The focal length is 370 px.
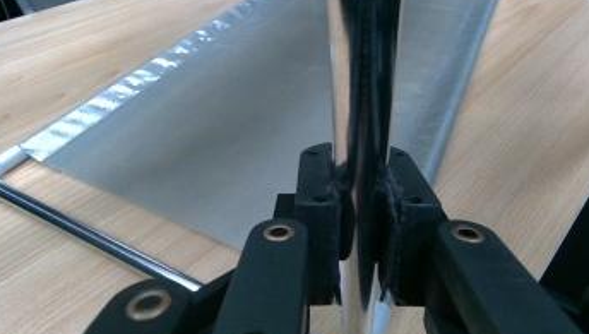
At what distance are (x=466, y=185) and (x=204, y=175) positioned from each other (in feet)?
0.532

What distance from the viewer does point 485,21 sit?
1.203 feet

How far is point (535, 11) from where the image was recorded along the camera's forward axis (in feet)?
1.241

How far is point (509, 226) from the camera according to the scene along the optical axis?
193 millimetres

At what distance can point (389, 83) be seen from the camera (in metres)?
0.070

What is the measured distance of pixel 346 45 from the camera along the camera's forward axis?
67 millimetres

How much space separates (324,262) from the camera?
0.080 metres

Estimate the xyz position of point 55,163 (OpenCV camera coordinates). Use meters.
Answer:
(-0.164, -0.003, 0.265)

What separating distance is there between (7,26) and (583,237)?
0.607 metres

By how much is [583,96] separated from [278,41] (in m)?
0.267

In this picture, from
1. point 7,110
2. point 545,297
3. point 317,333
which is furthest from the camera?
point 7,110

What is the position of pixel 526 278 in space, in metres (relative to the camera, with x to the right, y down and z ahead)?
(0.037, 0.018, 0.058)

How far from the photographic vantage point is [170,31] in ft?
1.348

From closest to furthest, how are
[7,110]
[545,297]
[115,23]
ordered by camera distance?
[545,297]
[7,110]
[115,23]

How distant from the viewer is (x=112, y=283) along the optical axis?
0.633ft

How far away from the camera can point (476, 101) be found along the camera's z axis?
272 millimetres

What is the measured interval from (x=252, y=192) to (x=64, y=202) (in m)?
0.117

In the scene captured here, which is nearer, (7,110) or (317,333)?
(317,333)

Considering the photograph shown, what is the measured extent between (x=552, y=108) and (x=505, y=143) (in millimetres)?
59

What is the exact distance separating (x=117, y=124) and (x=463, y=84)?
0.274 m

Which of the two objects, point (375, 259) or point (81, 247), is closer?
point (375, 259)

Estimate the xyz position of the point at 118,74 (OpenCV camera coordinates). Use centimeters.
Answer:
(-16.2, -8.6, 35.0)

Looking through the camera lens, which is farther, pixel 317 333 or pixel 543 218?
pixel 543 218
